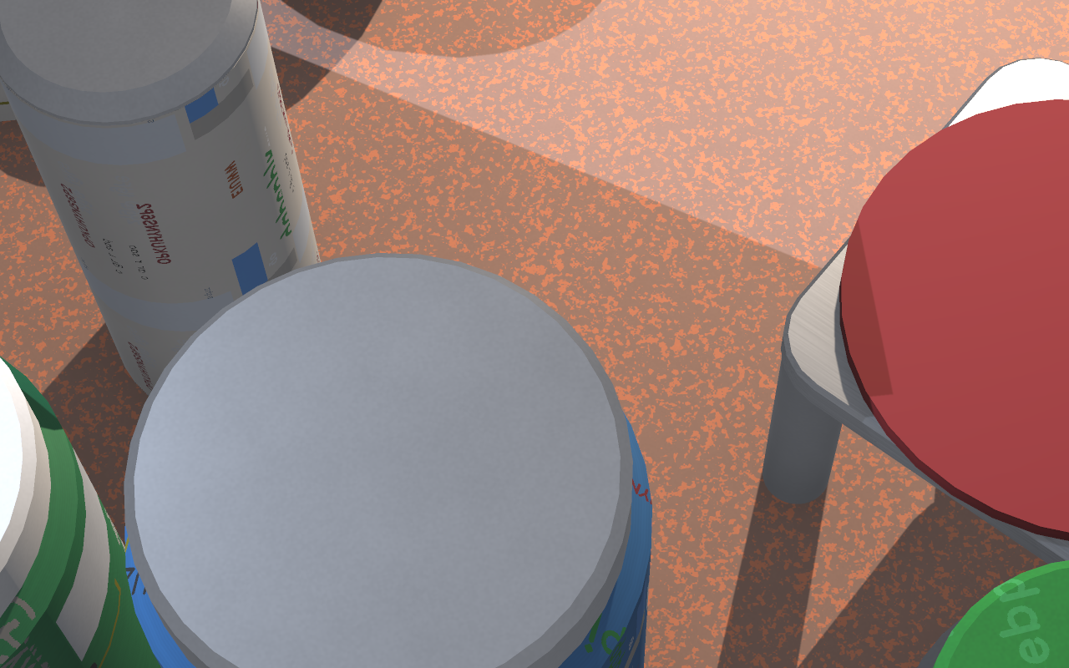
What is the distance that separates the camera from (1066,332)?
0.424 meters

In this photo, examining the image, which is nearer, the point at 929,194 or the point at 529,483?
the point at 529,483

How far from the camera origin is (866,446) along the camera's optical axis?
0.492 metres

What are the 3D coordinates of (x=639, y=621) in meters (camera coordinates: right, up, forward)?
(0.018, -0.048, 0.345)

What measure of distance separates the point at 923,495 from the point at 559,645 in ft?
0.634

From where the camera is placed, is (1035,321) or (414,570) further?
(1035,321)

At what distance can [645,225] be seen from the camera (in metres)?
0.522

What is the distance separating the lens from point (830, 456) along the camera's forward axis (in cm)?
46.7

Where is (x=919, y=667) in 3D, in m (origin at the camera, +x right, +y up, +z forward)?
(0.066, -0.058, 0.354)

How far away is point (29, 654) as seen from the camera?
1.229 ft

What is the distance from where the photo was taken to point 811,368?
0.426 meters

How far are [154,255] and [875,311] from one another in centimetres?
15.1

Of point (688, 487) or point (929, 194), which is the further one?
point (688, 487)

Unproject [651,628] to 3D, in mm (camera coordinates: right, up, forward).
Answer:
(27, -68, 471)

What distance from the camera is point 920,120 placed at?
1.757 ft

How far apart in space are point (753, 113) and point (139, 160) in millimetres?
196

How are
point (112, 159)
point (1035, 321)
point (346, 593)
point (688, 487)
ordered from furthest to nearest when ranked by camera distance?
point (688, 487) → point (1035, 321) → point (112, 159) → point (346, 593)

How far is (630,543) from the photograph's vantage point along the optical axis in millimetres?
335

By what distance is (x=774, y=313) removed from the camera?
1.671ft

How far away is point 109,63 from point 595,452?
0.129m

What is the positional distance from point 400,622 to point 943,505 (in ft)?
0.683

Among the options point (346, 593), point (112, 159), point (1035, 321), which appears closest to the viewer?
point (346, 593)

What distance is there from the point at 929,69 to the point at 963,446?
6.34 inches
